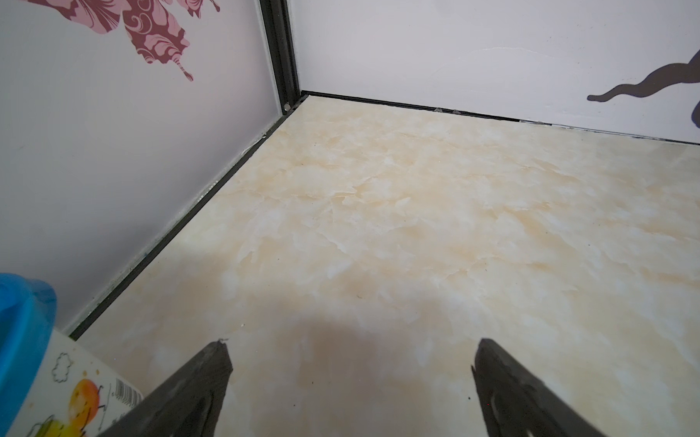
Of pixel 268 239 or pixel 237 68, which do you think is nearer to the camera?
pixel 268 239

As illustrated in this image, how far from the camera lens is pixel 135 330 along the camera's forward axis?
7.10 inches

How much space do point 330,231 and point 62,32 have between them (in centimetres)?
25.3

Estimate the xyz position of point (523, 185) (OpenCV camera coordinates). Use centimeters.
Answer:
(18.0, -3.3, 27.3)

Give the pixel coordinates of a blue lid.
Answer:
[9,329]

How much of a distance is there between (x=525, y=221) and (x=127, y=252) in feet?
1.251

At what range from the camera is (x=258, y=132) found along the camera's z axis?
1.346 feet

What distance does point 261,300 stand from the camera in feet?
0.634

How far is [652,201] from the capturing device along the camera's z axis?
0.839ft

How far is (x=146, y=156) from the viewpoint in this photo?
264 mm

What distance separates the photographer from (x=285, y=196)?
26.6 cm

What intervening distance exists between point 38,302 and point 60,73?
205 millimetres

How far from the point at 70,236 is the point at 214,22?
271 millimetres

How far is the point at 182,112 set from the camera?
0.294 meters

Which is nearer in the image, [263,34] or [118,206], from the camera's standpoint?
[118,206]

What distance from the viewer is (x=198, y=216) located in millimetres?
252

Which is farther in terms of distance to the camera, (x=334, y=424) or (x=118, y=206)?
(x=118, y=206)

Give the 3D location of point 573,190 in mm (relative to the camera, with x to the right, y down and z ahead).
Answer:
(227, -27, 267)
